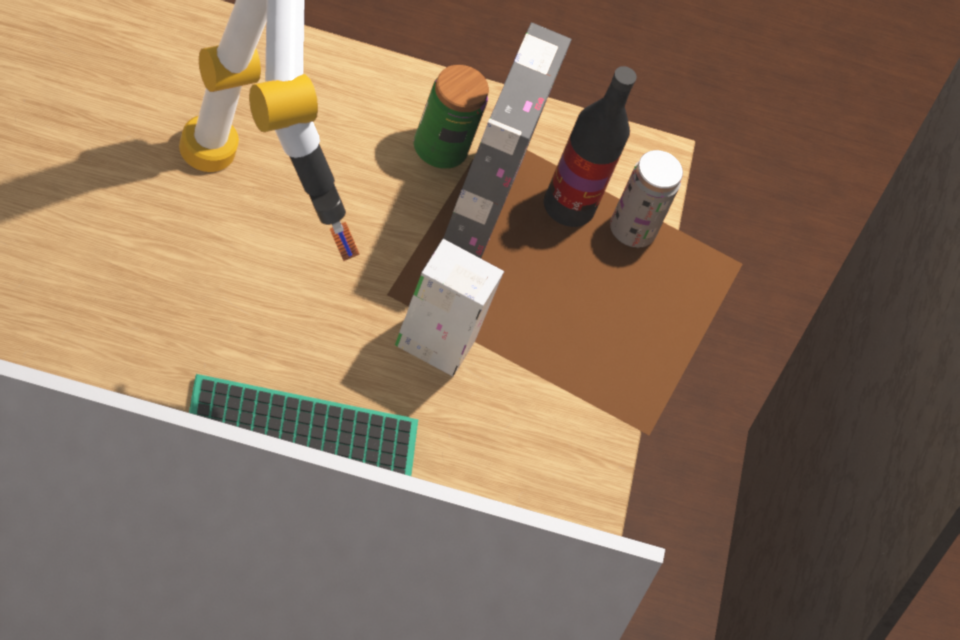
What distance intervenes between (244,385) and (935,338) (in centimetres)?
90.3

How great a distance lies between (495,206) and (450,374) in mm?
235

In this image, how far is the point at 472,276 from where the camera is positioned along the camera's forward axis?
4.207 meters

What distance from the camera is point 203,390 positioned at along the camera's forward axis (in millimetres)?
4207

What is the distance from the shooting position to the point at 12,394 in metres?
3.886

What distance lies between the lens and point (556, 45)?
4.303 metres

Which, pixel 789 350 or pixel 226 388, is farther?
pixel 789 350

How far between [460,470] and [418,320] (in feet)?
0.681

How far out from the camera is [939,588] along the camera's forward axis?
202.43 inches

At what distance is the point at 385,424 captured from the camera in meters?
4.240

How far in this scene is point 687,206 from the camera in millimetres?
5456

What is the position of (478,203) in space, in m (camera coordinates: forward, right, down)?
(4.339, -0.002, -0.157)

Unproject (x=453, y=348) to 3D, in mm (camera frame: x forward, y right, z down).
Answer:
(4281, -35, 38)

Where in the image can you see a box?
[448, 307]

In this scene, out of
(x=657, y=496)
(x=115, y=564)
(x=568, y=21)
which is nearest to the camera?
(x=115, y=564)

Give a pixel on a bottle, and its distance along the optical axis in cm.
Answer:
(591, 155), 438.0 cm

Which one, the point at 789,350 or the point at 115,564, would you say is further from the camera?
the point at 789,350

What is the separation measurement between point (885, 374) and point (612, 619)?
55.2 cm

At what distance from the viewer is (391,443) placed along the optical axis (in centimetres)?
422.6
